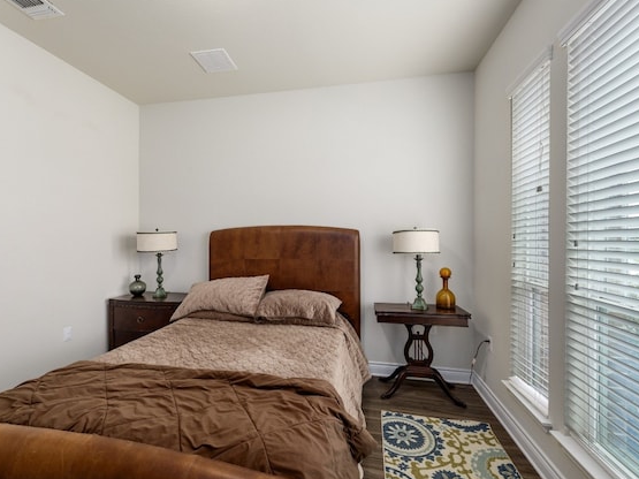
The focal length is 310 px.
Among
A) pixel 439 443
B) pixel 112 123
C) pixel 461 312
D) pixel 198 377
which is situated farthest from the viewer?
pixel 112 123

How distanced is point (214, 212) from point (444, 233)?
7.43 ft

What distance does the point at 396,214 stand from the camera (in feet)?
9.69

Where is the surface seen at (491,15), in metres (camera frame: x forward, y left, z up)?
(2.14, -1.12, 1.48)

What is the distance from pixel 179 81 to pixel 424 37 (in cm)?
215

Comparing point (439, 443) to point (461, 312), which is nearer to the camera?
point (439, 443)

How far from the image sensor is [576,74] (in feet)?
4.93

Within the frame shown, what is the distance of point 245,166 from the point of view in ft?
10.4

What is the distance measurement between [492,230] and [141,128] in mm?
3606

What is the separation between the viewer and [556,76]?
1.63 m

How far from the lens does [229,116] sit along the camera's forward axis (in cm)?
321

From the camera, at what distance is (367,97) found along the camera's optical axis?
118 inches

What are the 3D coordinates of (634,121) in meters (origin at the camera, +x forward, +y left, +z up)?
(1.18, -1.12, 0.42)

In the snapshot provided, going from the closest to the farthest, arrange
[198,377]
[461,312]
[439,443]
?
[198,377], [439,443], [461,312]

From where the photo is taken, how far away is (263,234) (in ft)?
9.92

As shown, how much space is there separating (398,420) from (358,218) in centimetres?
166

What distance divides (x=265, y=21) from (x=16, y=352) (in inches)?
116

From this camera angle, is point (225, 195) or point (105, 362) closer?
point (105, 362)

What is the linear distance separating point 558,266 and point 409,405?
148 cm

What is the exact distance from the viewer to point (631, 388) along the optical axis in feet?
3.94

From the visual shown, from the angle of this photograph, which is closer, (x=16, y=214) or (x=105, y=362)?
(x=105, y=362)

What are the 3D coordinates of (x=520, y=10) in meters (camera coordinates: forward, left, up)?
(2.01, -1.23, 1.41)

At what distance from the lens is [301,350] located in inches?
75.1
